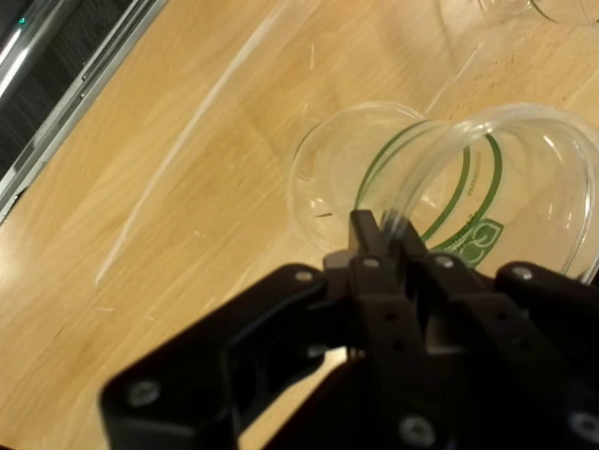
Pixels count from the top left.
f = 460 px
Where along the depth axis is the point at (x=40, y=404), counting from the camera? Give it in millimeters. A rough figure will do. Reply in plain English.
Looks like 364 mm.
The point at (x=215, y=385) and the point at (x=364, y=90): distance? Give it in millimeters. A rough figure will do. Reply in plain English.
The distance is about 295 mm.
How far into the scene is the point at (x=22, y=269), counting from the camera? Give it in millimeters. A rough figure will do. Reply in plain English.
Looks like 327 mm.
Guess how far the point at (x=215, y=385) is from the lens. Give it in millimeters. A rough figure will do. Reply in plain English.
Roughly 86 mm.
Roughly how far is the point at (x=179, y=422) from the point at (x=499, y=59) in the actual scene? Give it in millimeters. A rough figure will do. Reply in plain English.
370 mm or so.
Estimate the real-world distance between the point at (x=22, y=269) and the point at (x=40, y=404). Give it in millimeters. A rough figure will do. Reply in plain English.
Looks like 116 mm.
